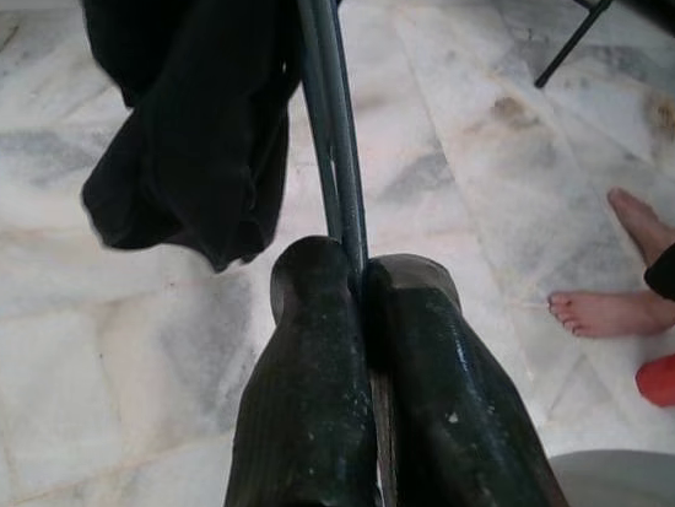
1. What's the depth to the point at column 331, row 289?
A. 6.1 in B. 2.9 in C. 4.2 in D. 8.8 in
B.
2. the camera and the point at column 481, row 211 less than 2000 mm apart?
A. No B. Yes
B.
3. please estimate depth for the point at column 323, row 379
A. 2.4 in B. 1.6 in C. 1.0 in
A.
